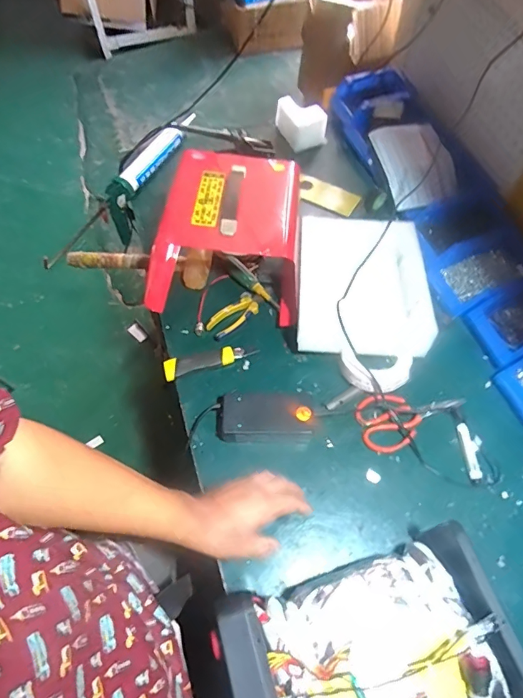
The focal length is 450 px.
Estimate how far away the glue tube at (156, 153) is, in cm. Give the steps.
Edges: (195, 113), (115, 200)
Real size ≈ 27.1 cm
Apparent size = √((195 - 115)² + (200 - 113)²) = 118 px
Distance = focal length × real size / apparent size = 450 × 27.1 / 118 = 103.3 cm
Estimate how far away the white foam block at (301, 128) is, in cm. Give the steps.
Edges: (293, 100), (294, 152)
Real size ≈ 12.4 cm
Apparent size = √((294 - 293)² + (152 - 100)²) = 52 px
Distance = focal length × real size / apparent size = 450 × 12.4 / 52 = 107.3 cm
